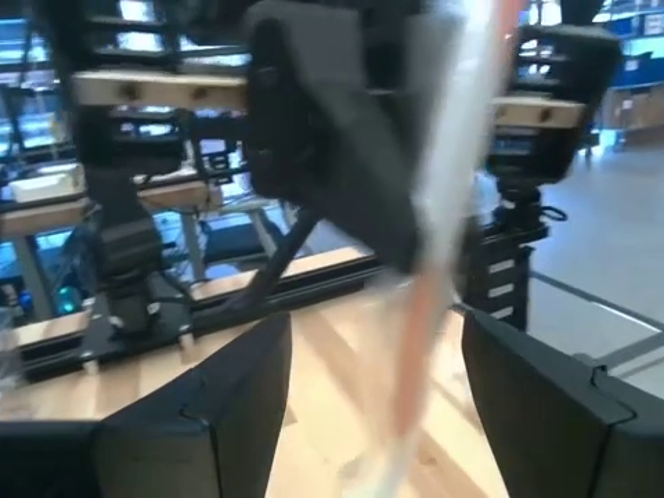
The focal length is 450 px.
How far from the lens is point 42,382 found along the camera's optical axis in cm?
50.7

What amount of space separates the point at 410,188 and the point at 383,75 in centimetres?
6.5

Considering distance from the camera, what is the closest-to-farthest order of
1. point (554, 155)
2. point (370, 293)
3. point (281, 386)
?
point (281, 386)
point (554, 155)
point (370, 293)

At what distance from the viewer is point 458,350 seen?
0.463 meters

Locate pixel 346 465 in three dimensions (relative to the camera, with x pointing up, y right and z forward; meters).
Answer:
(-0.165, 0.011, 0.338)

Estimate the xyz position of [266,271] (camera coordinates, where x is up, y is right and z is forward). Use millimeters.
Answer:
(-30, -84, 581)

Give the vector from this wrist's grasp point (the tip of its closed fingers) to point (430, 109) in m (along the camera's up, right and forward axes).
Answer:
(0.055, 0.011, 0.002)

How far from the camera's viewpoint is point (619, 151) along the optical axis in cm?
528.8

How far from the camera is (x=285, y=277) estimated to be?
2.160 ft

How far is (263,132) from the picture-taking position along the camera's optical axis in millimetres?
133

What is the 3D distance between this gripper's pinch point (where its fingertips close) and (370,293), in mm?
513

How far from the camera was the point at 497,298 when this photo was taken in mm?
719

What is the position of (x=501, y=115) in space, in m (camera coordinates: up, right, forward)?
(0.049, 0.062, 0.161)

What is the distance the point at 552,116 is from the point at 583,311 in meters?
2.290

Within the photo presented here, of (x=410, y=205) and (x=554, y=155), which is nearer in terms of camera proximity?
(x=410, y=205)

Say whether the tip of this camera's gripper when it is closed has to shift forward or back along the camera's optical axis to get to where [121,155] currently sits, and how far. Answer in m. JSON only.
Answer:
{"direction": "forward", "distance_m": 0.044}

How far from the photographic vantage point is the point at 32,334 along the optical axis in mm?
629

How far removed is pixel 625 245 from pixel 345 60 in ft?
10.658

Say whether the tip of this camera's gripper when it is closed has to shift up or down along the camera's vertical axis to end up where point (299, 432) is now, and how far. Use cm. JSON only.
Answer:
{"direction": "down", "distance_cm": 13.6}

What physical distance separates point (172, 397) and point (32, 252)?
1.988m

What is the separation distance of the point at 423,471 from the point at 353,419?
8.1 centimetres

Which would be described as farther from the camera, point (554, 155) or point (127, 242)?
point (127, 242)

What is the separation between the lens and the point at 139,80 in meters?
0.134

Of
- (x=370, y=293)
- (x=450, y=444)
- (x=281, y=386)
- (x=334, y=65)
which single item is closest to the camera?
(x=281, y=386)

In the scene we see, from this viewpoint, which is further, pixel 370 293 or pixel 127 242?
pixel 370 293

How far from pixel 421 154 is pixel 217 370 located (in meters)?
0.065

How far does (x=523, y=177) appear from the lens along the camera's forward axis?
0.184 metres
